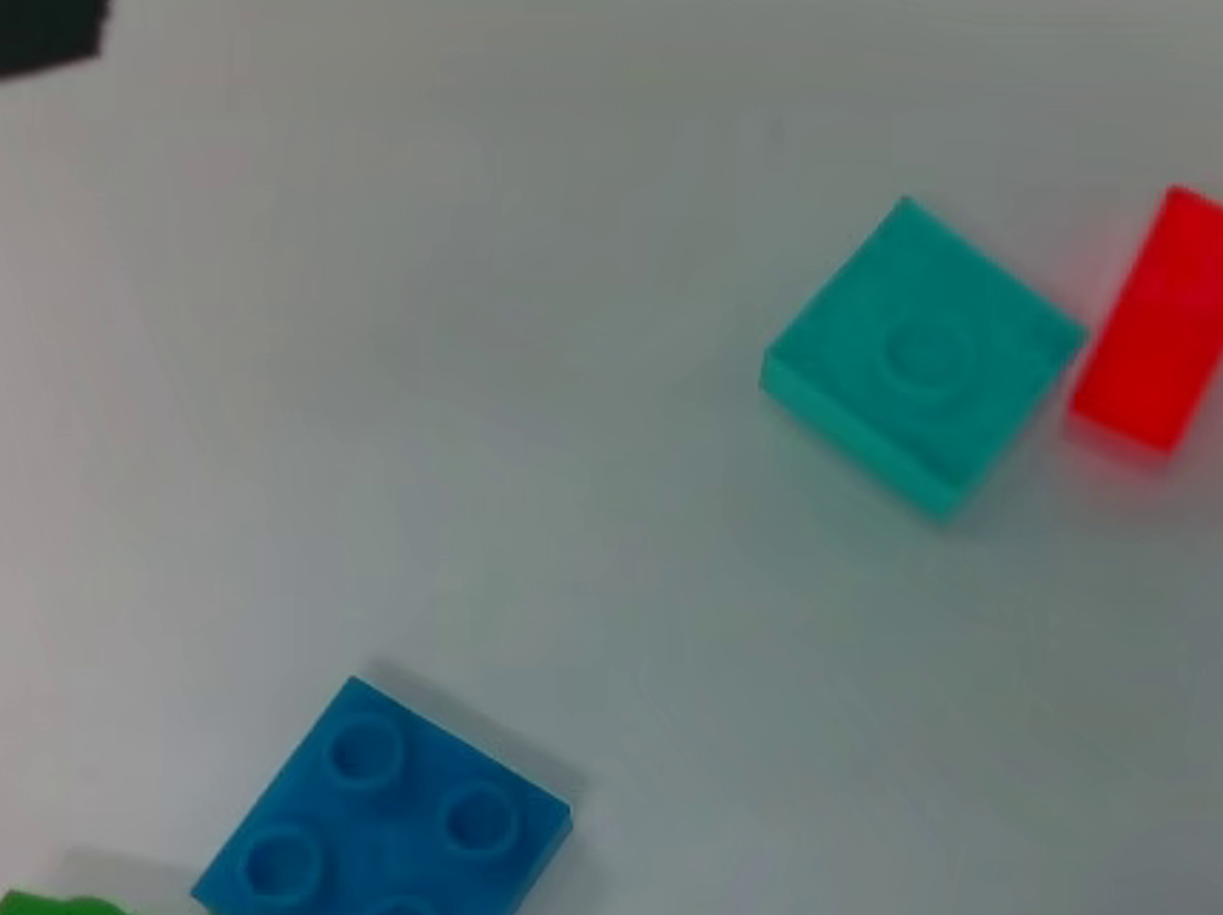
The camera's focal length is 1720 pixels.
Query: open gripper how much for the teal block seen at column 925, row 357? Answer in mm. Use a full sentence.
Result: The teal block seen at column 925, row 357 measures 31 millimeters across.
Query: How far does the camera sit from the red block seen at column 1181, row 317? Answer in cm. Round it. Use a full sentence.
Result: The estimated depth of the red block seen at column 1181, row 317 from the camera is 22 centimeters.
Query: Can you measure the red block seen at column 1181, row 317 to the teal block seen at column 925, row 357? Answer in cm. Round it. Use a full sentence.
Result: The direct distance between the red block seen at column 1181, row 317 and the teal block seen at column 925, row 357 works out to 3 centimeters.
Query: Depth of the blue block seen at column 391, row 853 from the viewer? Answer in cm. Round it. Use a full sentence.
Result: The camera is separated from the blue block seen at column 391, row 853 by 20 centimeters.
